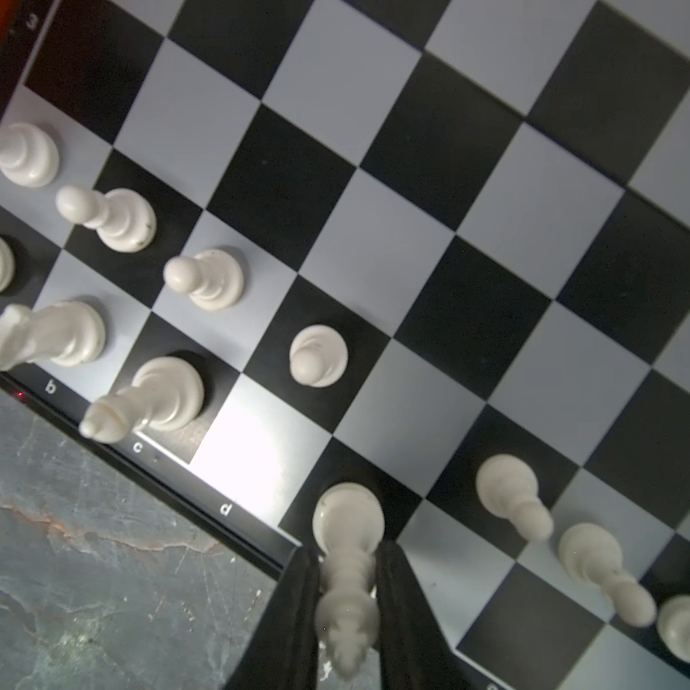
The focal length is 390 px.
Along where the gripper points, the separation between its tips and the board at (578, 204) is 45mm.
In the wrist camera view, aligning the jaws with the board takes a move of 63mm right and 72mm up.
